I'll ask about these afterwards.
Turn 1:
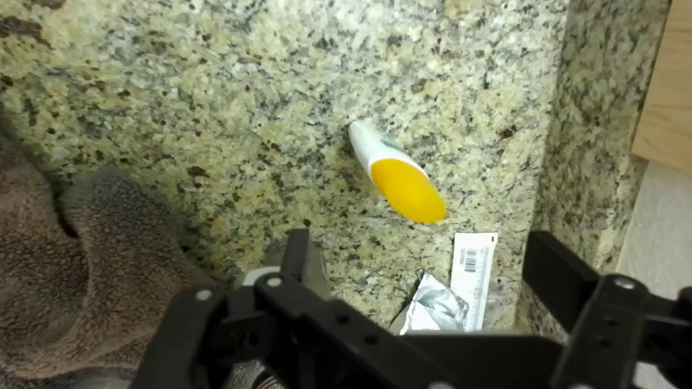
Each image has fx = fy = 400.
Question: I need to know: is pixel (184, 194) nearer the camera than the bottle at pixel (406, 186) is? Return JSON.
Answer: {"result": false}

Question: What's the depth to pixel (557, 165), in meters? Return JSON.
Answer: {"result_m": 0.305}

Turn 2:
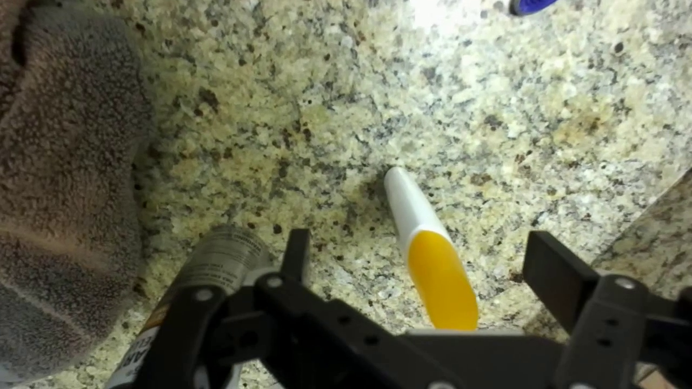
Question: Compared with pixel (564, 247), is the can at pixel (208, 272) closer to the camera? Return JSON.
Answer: {"result": false}

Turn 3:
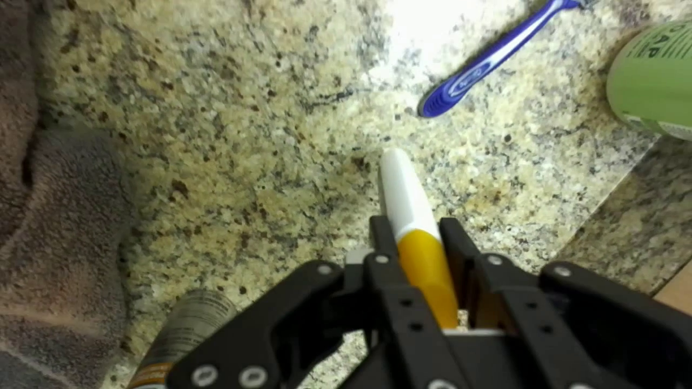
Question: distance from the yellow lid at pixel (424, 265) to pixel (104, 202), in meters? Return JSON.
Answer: {"result_m": 0.191}

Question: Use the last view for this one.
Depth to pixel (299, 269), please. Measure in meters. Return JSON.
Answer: {"result_m": 0.121}

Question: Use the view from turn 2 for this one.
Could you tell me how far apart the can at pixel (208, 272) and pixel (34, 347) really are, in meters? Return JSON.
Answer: {"result_m": 0.138}

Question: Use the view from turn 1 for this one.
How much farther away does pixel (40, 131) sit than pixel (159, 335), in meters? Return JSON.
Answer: {"result_m": 0.174}

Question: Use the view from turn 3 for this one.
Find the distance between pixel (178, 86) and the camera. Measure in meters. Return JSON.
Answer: {"result_m": 0.257}

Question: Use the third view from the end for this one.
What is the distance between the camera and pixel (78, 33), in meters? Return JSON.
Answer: {"result_m": 0.244}

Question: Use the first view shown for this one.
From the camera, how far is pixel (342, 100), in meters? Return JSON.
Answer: {"result_m": 0.281}

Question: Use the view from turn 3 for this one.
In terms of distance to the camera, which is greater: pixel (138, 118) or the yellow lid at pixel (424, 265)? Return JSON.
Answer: {"result": "pixel (138, 118)"}

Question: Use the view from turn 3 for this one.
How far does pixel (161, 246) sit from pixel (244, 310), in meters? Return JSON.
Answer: {"result_m": 0.225}

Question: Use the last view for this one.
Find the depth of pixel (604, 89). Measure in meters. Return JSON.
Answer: {"result_m": 0.265}

